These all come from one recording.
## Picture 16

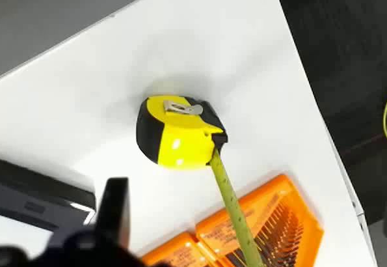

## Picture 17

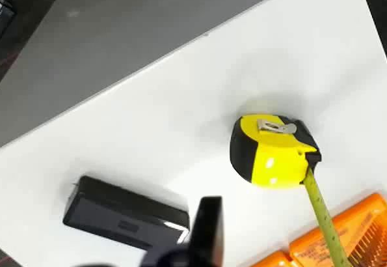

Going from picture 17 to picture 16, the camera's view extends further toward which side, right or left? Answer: right
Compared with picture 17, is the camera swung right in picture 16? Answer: yes
